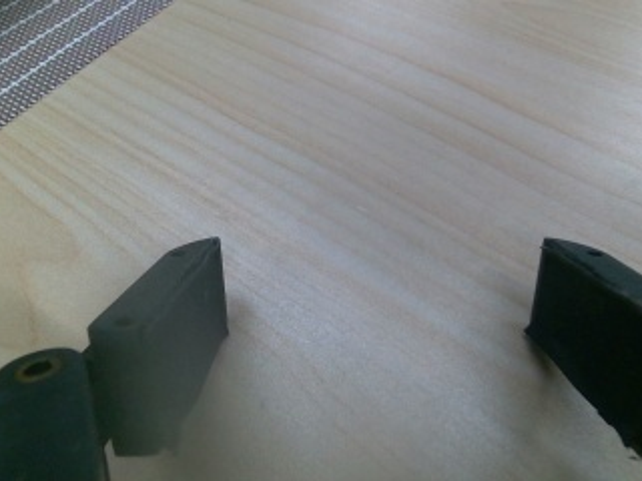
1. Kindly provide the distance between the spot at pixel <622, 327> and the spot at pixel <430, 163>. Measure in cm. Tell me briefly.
Going straight from the spot at pixel <622, 327> to the spot at pixel <430, 163> covers 7.3 cm.
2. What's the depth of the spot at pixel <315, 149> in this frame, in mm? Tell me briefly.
Along the camera's viewing axis, the spot at pixel <315, 149> is 131 mm out.
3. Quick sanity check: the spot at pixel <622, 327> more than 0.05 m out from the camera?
Yep
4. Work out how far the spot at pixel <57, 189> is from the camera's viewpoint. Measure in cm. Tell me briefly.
In this image, the depth of the spot at pixel <57, 189> is roughly 12.7 cm.
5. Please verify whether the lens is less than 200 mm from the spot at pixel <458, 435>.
Yep
